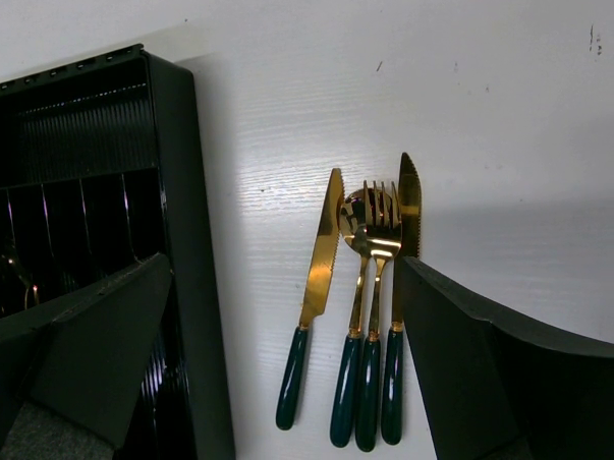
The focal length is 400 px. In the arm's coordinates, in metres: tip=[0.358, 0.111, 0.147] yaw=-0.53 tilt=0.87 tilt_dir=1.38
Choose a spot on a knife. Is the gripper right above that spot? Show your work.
Knife: at (323, 259)
Where the gripper would land: (355, 231)
Offset right in the picture ≈ -0.026 m
Offset up in the picture ≈ -0.022 m
Picture right, in the arm's axes = (cos(yaw), sin(yaw)) = (cos(-0.53), sin(-0.53)) = (0.863, -0.506)
Picture up, in the arm's axes = (-sin(yaw), cos(yaw)) = (0.506, 0.863)
Move = offset right × picture right + offset up × picture up = -0.026 × (0.863, -0.506) + (-0.022) × (0.506, 0.863) = (-0.034, -0.006) m
Goal = tip + move = (0.358, 0.111) + (-0.034, -0.006) = (0.324, 0.105) m
Length of the move = √((-0.034)² + (-0.006)²) = 0.035 m
Lined up (within 0.02 m)? 0.035 ≥ 0.02, so no
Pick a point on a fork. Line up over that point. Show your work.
Fork: at (384, 220)
Where the gripper would land: (355, 231)
Offset right in the picture ≈ 0.018 m
Offset up in the picture ≈ 0.007 m
Picture right, in the arm's axes = (cos(yaw), sin(yaw)) = (cos(-0.53), sin(-0.53)) = (0.863, -0.506)
Picture up, in the arm's axes = (-sin(yaw), cos(yaw)) = (0.506, 0.863)
Move = offset right × picture right + offset up × picture up = 0.018 × (0.863, -0.506) + 0.007 × (0.506, 0.863) = (0.019, -0.003) m
Goal = tip + move = (0.358, 0.111) + (0.019, -0.003) = (0.377, 0.108) m
Length of the move = √(0.019² + (-0.003)²) = 0.019 m
Lined up before moving (within 0.02 m)? 0.019 < 0.02, so yes
